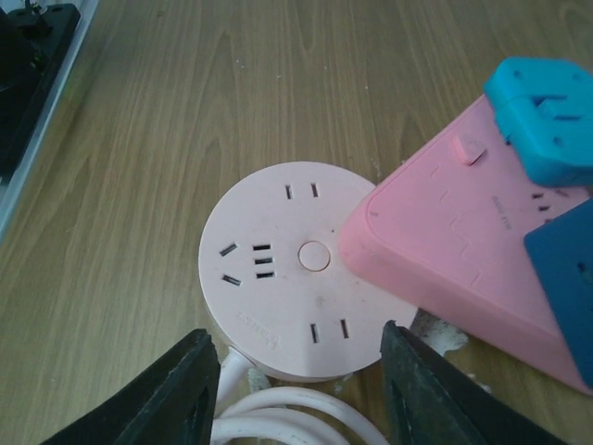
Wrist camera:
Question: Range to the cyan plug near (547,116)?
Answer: 16.1 centimetres

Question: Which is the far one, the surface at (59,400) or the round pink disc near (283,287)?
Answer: the surface at (59,400)

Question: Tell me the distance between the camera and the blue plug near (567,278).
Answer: 12.5 centimetres

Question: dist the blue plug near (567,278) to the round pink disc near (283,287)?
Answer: 10.4 centimetres

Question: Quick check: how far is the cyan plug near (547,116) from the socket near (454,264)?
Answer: 8.6 centimetres

